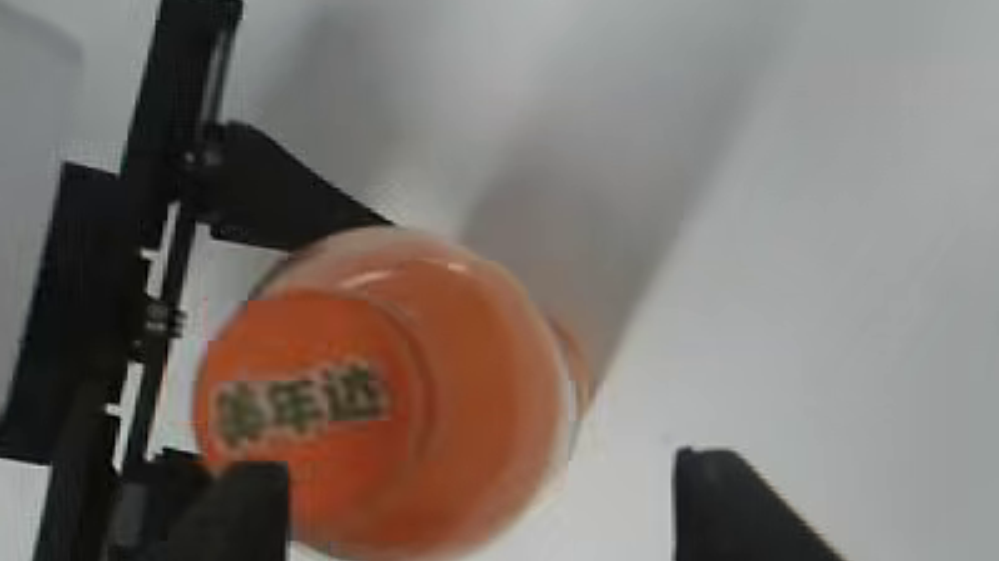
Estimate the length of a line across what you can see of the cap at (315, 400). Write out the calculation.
Actual size ≈ 2.9 cm
Edge pixels: (223, 332), (406, 467)
Size in pixels = √((406 − 223)² + (467 − 332)²) = 227 px
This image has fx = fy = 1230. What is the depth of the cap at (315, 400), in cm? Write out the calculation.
Depth = focal length × actual size ÷ size in pixels = 1230 × 2.9 ÷ 227 = 15.7 cm
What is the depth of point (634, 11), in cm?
39.2
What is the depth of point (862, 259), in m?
0.380
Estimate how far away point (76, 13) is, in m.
0.415
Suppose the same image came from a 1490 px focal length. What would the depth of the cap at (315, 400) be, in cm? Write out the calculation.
Depth = focal length × actual size ÷ size in pixels = 1490 × 2.9 ÷ 227 = 19.0 cm
